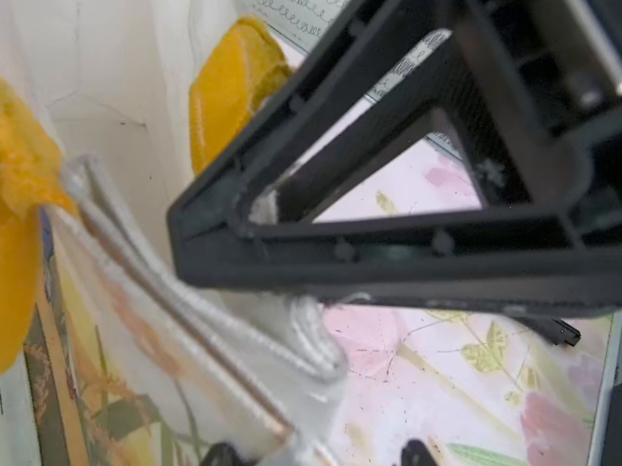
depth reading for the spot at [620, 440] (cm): 37.7
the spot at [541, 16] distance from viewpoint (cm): 6.5
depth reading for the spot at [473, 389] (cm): 37.7
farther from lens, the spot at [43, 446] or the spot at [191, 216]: spot at [43, 446]
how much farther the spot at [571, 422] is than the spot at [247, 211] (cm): 29.6
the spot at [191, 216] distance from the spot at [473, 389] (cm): 34.6
